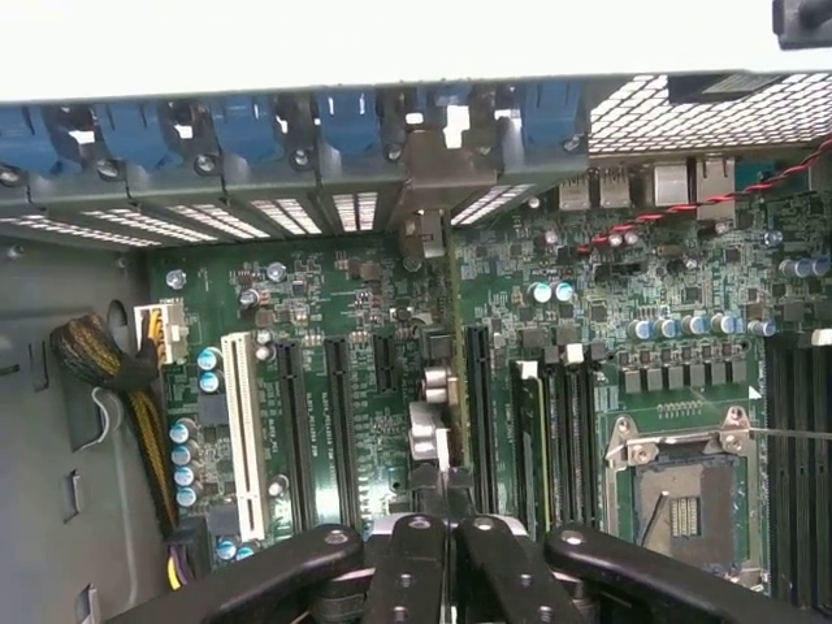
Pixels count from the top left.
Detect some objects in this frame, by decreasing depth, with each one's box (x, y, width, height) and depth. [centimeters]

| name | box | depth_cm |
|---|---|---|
| green motherboard | [150, 194, 682, 396] | 23.6 |
| black yellow cable bundle | [51, 311, 127, 227] | 14.9 |

